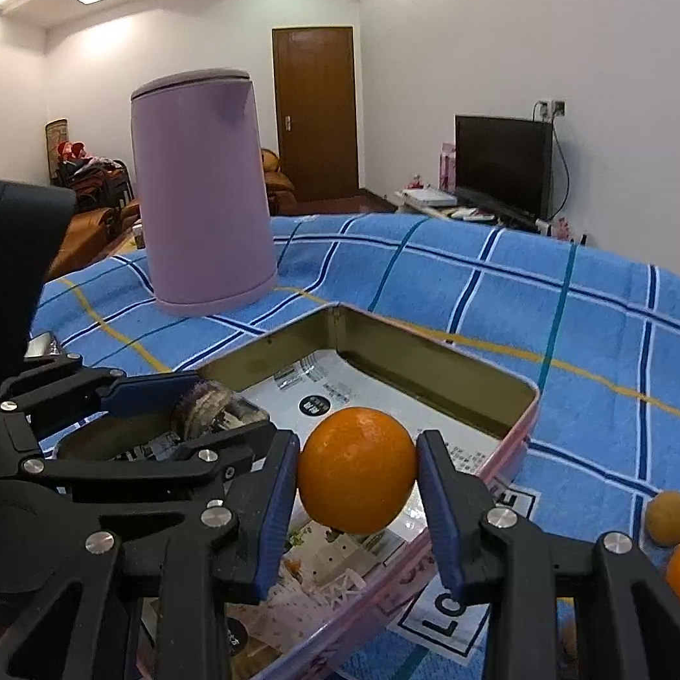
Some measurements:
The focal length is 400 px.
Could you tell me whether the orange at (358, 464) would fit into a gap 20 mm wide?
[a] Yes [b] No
b
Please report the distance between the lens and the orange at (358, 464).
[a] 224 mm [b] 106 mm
b
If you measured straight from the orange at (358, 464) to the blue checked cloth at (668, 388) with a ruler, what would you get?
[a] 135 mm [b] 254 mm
b
